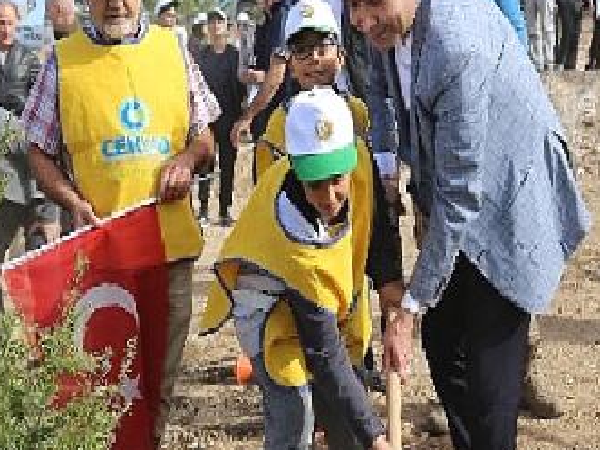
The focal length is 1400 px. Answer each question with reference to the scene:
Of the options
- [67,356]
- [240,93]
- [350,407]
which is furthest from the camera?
[240,93]

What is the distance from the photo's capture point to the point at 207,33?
1439cm

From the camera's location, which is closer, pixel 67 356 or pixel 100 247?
pixel 67 356

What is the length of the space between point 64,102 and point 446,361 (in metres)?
1.72

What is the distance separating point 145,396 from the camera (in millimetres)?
5605

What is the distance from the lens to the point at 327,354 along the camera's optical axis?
162 inches

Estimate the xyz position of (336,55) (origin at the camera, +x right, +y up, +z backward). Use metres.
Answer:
(0.13, 0.62, -5.16)

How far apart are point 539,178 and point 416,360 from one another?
115 inches

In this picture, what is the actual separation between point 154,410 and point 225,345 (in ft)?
7.84

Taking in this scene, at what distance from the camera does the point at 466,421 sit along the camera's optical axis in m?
4.73

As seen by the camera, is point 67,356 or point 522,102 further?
point 522,102

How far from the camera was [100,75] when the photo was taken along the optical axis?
17.2 ft

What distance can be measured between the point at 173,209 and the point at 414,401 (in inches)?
68.4

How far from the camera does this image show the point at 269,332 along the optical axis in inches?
168

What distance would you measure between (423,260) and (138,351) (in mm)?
1732

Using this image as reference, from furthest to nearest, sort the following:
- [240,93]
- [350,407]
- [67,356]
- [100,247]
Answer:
[240,93]
[100,247]
[350,407]
[67,356]

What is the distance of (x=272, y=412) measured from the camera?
434 centimetres

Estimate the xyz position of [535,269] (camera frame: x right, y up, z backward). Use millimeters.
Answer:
(752, -141, -4420)

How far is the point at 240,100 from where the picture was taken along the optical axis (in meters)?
14.0

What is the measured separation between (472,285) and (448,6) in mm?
933

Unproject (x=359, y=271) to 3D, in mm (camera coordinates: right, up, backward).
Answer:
(191, -148, -4463)

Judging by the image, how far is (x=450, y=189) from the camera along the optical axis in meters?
4.21

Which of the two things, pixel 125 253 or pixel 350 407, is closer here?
pixel 350 407
